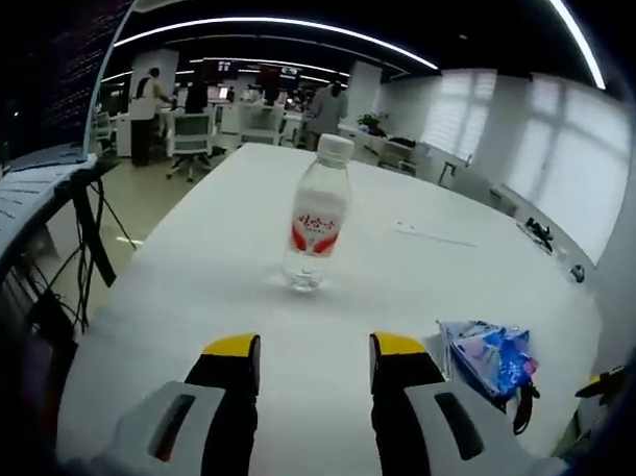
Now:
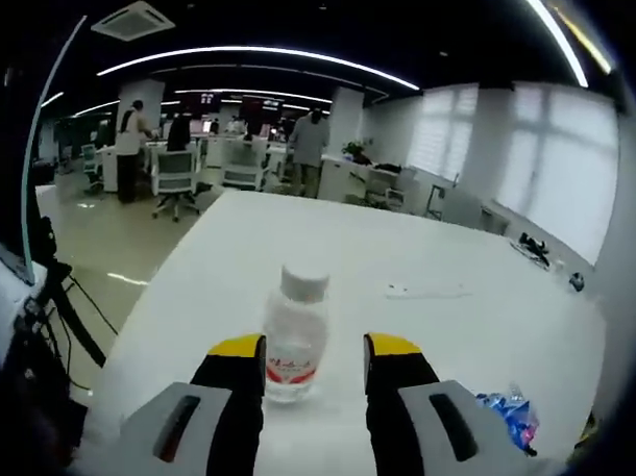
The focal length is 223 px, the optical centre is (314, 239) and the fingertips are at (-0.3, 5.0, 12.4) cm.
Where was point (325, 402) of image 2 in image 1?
[338, 297]
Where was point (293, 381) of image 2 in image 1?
[315, 250]
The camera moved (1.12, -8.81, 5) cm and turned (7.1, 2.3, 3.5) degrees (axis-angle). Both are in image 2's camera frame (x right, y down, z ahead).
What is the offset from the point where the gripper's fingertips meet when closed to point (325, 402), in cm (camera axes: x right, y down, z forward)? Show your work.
In image 1: (338, 297)
Lens distortion: too large to triangulate
Depth: about 21.4 cm
Right of the camera: about 1.3 cm
Down from the camera: about 19.5 cm
Offset = (right, down, depth) - fingertips = (1.3, 19.5, 21.4) - (-0.3, 5.0, 12.4) = (1.6, 14.5, 9.0) cm
Between the fingers? no
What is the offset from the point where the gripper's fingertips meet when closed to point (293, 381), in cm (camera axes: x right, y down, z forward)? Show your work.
In image 1: (315, 250)
Lens distortion: too large to triangulate
Depth: about 16.9 cm
Right of the camera: about -1.9 cm
Down from the camera: about 12.7 cm
Offset = (right, down, depth) - fingertips = (-1.9, 12.7, 16.9) - (-0.3, 5.0, 12.4) = (-1.6, 7.7, 4.5) cm
Between the fingers? no
